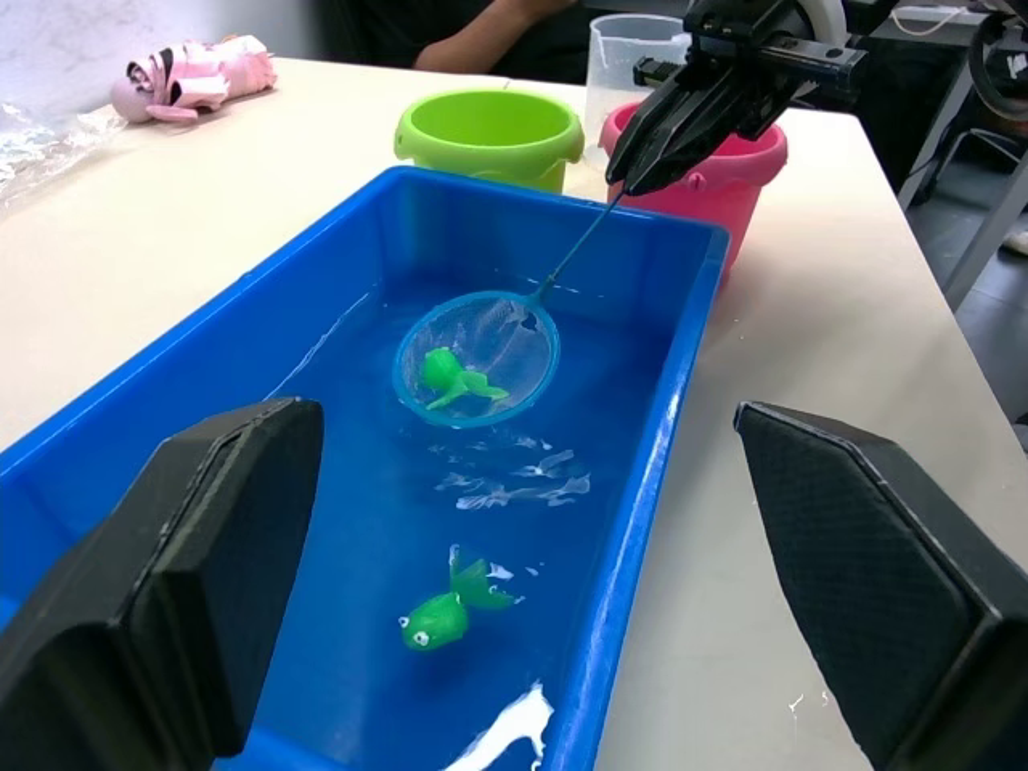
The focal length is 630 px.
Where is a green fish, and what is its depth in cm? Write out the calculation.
Location: (437, 622)
Opposite edges: (403, 638), (487, 573)
Size in pixels = √((487 - 403)² + (638 - 573)²) = 106 px
Physical size ≈ 3.8 cm
Depth = focal length · physical size / size in pixels = 630 · 3.8 / 106 = 22.6 cm
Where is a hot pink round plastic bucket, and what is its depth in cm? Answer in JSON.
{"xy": [718, 193], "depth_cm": 32.1}
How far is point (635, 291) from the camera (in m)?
0.337
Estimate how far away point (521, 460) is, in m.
0.279
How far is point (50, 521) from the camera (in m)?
0.217
